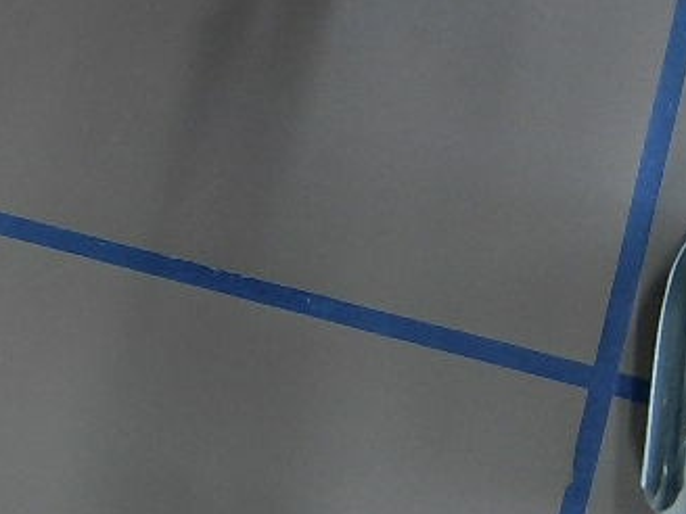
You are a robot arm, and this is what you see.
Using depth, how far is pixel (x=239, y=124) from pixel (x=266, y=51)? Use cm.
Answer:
3.5 cm.
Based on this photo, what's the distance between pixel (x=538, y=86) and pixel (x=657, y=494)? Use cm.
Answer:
17.3 cm.
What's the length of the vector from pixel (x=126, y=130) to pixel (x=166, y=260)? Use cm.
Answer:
6.1 cm.
